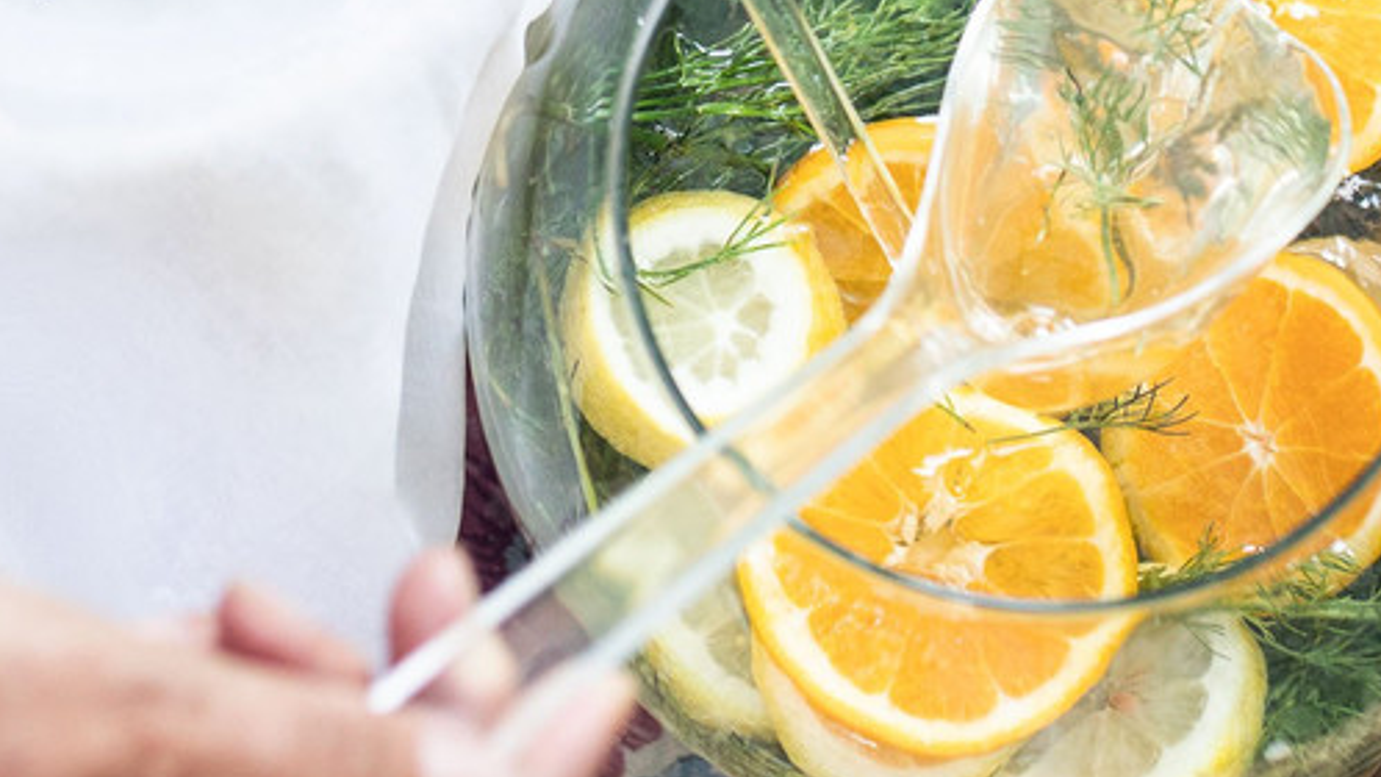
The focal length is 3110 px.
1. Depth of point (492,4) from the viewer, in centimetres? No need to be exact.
About 62 cm.
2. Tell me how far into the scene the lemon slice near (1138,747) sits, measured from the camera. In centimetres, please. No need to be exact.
About 59 cm.
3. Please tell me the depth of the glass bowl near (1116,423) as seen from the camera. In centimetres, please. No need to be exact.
About 60 cm.
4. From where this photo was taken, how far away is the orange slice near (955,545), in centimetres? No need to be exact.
About 59 cm.
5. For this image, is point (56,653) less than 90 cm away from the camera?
Yes.
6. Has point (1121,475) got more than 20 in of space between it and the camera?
Yes.
